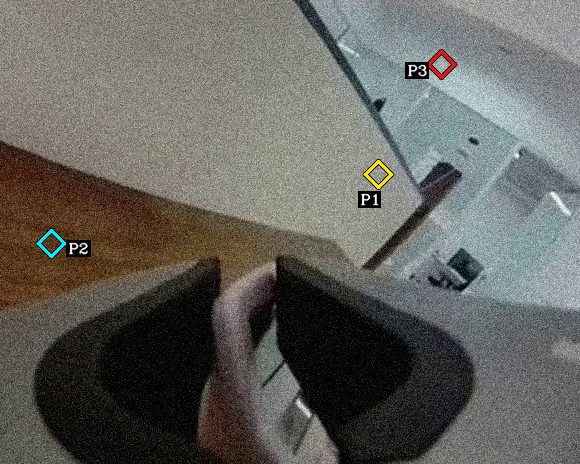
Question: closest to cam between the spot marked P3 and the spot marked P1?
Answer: the spot marked P1

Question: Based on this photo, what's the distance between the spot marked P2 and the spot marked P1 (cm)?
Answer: about 64.8 cm

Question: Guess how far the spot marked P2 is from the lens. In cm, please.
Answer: about 19.0 cm

